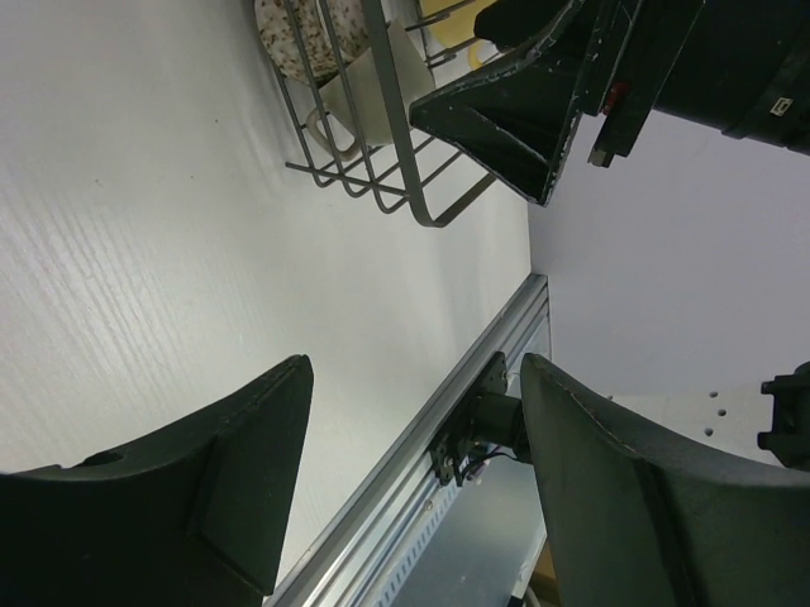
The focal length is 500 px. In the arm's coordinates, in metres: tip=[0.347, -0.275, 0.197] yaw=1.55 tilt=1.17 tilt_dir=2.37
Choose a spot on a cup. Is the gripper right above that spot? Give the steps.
Cup: pixel (414, 76)
Going straight down, the gripper lands at: (114, 319)
Error right in the picture ≈ 0.133 m
Error up in the picture ≈ 0.133 m
Picture right, in the arm's axes = (cos(yaw), sin(yaw)) = (cos(1.55), sin(1.55)) = (0.021, 1.000)
Picture up, in the arm's axes = (-sin(yaw), cos(yaw)) = (-1.000, 0.021)
Move = error right × picture right + error up × picture up = 0.133 × (0.021, 1.000) + 0.133 × (-1.000, 0.021) = (-0.130, 0.136) m
Target = tip + move = (0.347, -0.275) + (-0.130, 0.136) = (0.217, -0.139) m
Distance to move = √((-0.130)² + 0.136²) = 0.188 m
Lined up (within 0.02 m)? 0.188 ≥ 0.02, so no
